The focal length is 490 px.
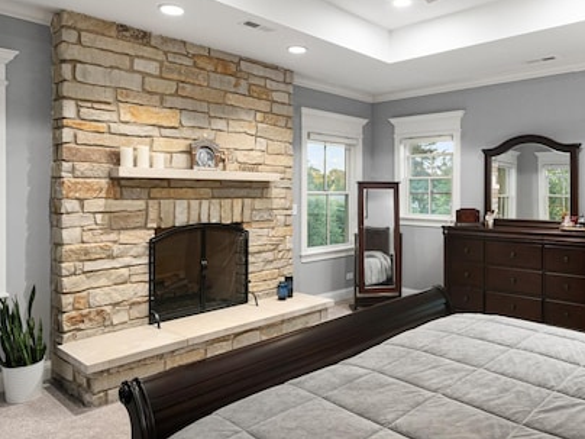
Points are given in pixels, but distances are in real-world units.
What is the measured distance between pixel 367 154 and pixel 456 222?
1.63 m

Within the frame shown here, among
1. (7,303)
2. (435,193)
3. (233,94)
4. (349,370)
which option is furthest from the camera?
(435,193)

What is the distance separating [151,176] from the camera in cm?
380

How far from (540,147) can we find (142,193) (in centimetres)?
369

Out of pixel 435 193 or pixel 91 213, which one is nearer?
pixel 91 213

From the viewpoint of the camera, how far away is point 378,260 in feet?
18.4

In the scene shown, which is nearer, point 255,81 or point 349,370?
point 349,370

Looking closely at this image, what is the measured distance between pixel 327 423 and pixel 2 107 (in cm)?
318

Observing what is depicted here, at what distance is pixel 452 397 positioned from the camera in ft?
5.14

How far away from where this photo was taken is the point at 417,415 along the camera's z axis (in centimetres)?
145

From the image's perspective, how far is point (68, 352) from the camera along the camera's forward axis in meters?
3.42

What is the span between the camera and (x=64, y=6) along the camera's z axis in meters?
3.48

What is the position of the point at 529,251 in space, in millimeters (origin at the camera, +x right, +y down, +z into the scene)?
(2145, 291, 4195)

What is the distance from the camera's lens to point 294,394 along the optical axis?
1659 millimetres

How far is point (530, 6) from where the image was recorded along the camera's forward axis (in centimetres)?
353

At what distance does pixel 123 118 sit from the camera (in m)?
3.87

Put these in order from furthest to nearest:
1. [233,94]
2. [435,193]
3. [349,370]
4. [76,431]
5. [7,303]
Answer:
[435,193]
[233,94]
[7,303]
[76,431]
[349,370]

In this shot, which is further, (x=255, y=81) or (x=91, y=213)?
(x=255, y=81)

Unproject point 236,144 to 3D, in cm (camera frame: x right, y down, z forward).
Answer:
(-50, -70, 460)

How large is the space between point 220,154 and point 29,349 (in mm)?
2013

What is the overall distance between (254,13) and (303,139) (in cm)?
209

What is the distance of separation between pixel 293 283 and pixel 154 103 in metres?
2.21

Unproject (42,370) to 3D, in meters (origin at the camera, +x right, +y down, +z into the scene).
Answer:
(-1.61, 0.98, 3.49)
